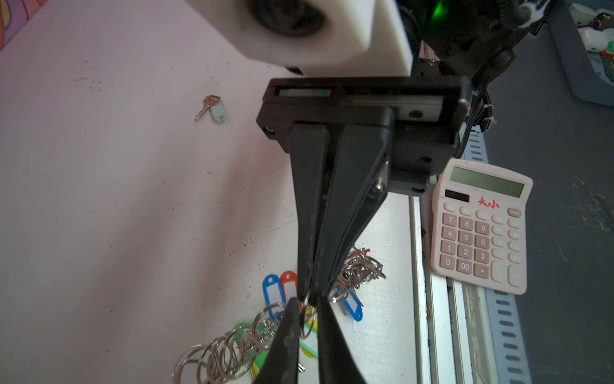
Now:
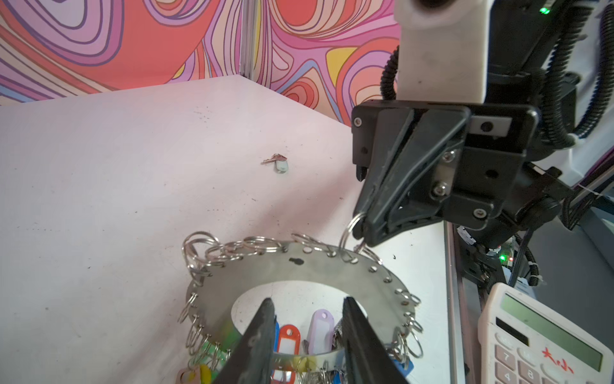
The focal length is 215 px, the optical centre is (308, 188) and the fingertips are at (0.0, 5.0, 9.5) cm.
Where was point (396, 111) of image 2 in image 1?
[308, 131]
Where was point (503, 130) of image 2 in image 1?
[434, 116]
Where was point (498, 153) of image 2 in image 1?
[429, 146]
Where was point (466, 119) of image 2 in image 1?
[387, 141]
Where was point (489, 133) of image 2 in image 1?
[420, 119]
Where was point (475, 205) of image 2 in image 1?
[413, 185]
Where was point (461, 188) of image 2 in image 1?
[399, 167]
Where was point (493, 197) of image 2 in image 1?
[429, 173]
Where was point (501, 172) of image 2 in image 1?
[434, 157]
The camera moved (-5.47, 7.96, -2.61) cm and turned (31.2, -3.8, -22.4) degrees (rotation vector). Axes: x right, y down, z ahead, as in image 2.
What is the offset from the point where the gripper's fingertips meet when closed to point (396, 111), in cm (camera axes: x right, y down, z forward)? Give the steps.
In image 1: (308, 131)
Lens distortion: small
Without the rotation = (308, 131) rotated by (-31.2, 3.8, 22.4) degrees = (321, 255)
Shift in y = 255 - 111 = 144 px
Pixels from centre = 255 - 188 = 67 px
Depth = (focal length · move down - pixels from centre · move ahead) / shift = (215 · 7.96 - 67 · (-2.61)) / 144 = (1711.4 - (-174.87)) / 144 = 1886.27 / 144 = 13.1 cm
Right of the camera ≈ 5.3 cm
Down from the camera ≈ -4.4 cm
From the fingertips = (right, down, depth) - fingertips = (5.3, -4.4, 13.1) - (0.0, 5.0, 9.5) = (5.3, -9.4, 3.6) cm
Between the fingers? no
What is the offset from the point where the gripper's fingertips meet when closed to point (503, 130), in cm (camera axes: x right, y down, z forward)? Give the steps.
In image 1: (434, 116)
Lens distortion: small
Without the rotation = (434, 116) rotated by (-31.2, 3.8, 22.4) degrees = (454, 294)
Shift in y = 294 - 130 = 164 px
Pixels from centre = 294 - 188 = 106 px
Depth = (focal length · move down - pixels from centre · move ahead) / shift = (215 · 7.96 - 106 · (-2.61)) / 164 = (1711.4 - (-276.66)) / 164 = 1988.06 / 164 = 12.1 cm
Right of the camera ≈ 11.0 cm
Down from the camera ≈ -3.1 cm
From the fingertips = (right, down, depth) - fingertips = (11.0, -3.1, 12.1) - (0.0, 5.0, 9.5) = (11.0, -8.1, 2.6) cm
Between the fingers? no
